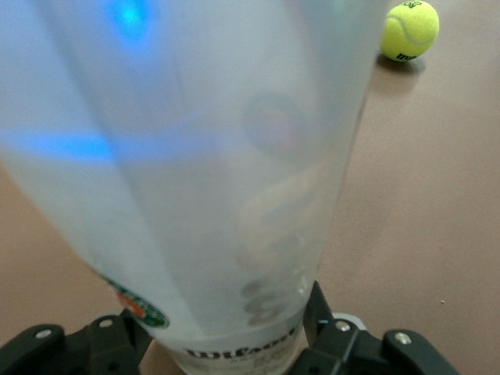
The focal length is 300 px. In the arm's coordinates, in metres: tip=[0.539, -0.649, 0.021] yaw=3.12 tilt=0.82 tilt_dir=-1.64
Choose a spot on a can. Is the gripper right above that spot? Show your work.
Can: pixel (211, 179)
Going straight down, the gripper lands at: (233, 320)
Error right in the picture ≈ -0.003 m
Error up in the picture ≈ -0.023 m (measured in the arm's xy plane; from this camera angle, the point appears above the landing spot)
Picture right, in the arm's axes = (cos(yaw), sin(yaw)) = (cos(3.12), sin(3.12)) = (-1.000, 0.022)
Picture up, in the arm's axes = (-sin(yaw), cos(yaw)) = (-0.022, -1.000)
Move = error right × picture right + error up × picture up = -0.003 × (-1.000, 0.022) + (-0.023) × (-0.022, -1.000) = (0.004, 0.023) m
New position = tip + move = (0.539, -0.649) + (0.004, 0.023) = (0.543, -0.626) m
Distance to move = √(0.004² + 0.023²) = 0.023 m
Lined up (within 0.02 m)? 0.023 ≥ 0.02, so no
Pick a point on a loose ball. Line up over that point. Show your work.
Loose ball: pixel (410, 30)
Going straight down, the gripper lands at: (233, 320)
Error right in the picture ≈ 0.197 m
Error up in the picture ≈ 0.309 m
Picture right, in the arm's axes = (cos(yaw), sin(yaw)) = (cos(3.12), sin(3.12)) = (-1.000, 0.022)
Picture up, in the arm's axes = (-sin(yaw), cos(yaw)) = (-0.022, -1.000)
Move = error right × picture right + error up × picture up = 0.197 × (-1.000, 0.022) + 0.309 × (-0.022, -1.000) = (-0.204, -0.305) m
New position = tip + move = (0.539, -0.649) + (-0.204, -0.305) = (0.335, -0.954) m
Distance to move = √((-0.204)² + (-0.305)²) = 0.367 m
Lined up before the move (within 0.02 m)? 0.367 ≥ 0.02, so no
